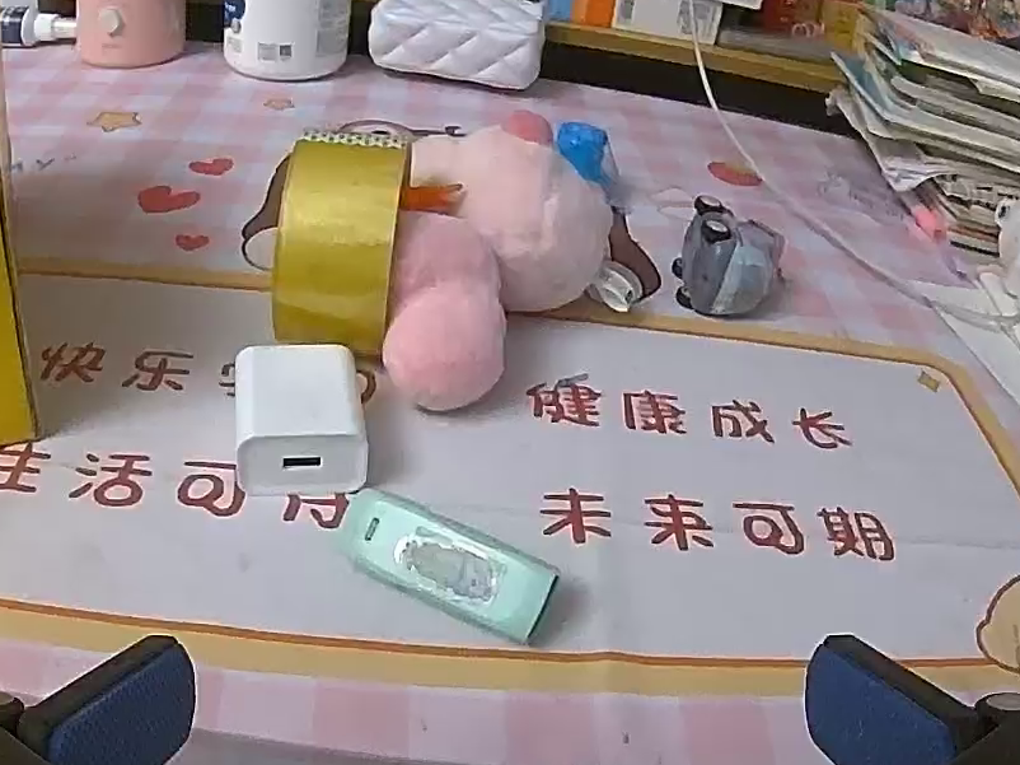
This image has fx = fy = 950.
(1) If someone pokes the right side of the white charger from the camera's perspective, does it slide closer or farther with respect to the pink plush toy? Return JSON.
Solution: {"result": "farther"}
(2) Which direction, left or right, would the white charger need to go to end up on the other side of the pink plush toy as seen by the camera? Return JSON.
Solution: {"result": "right"}
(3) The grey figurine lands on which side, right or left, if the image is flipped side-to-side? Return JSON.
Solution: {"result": "left"}
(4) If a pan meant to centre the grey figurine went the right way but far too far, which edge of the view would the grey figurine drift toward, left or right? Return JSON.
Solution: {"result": "left"}
